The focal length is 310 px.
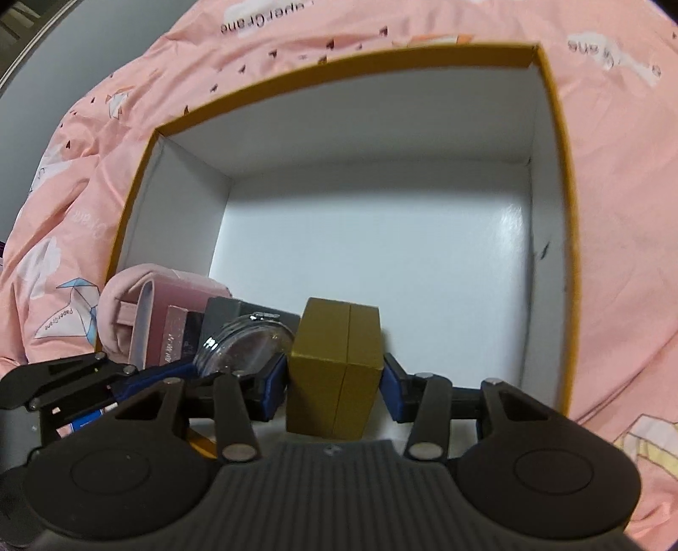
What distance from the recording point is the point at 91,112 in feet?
1.270

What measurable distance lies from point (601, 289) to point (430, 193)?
139mm

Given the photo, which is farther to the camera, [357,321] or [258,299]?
[258,299]

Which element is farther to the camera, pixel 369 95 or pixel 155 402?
pixel 369 95

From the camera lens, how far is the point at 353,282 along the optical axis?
238mm

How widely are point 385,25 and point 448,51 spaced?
0.260m

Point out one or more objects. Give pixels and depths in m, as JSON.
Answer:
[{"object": "open box", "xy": [559, 178], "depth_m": 0.097}, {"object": "gold box", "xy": [335, 373], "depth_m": 0.121}]

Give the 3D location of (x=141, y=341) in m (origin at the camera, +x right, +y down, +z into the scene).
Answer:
(-0.141, 0.039, 0.198)

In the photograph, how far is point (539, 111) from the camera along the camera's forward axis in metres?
0.117

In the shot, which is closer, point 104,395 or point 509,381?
point 104,395

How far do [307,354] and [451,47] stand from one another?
15.3cm

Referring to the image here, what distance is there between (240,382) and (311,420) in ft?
0.173

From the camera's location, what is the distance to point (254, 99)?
6.84 inches

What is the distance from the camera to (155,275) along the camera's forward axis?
0.211 meters

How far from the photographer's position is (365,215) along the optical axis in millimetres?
242

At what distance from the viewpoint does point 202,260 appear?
306 millimetres

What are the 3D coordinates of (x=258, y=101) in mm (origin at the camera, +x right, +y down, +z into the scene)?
(-49, -121, 176)

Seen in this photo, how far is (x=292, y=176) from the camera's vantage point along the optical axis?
0.279 m
